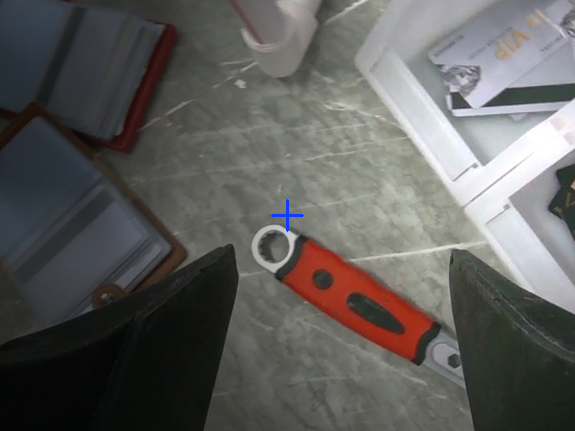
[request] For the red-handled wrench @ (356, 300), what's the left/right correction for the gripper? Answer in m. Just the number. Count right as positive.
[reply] 0.004
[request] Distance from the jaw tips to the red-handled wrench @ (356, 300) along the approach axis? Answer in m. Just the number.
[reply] 0.062
